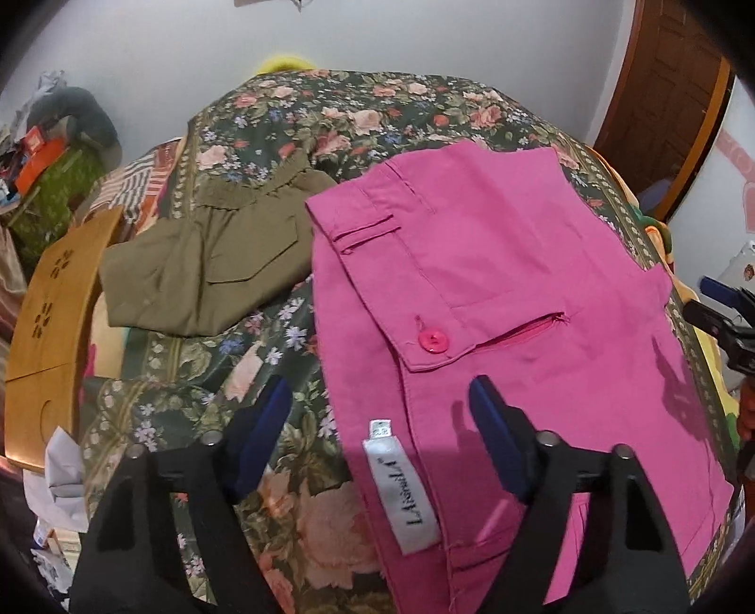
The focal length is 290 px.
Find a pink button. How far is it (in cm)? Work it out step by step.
Location: (433, 341)
Edge pixels: (418, 334), (448, 348)
Size in the image = √((448 − 418)² + (348 − 334)²) = 33 px
True size ≈ 1.8 cm
Distance from the camera = focal length × true size / size in the image = 290 × 1.8 / 33 = 15.8 cm
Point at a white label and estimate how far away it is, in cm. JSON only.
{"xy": [405, 487], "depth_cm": 10.7}
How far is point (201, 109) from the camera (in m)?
0.886
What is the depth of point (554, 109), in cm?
133.6
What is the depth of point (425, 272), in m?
0.183
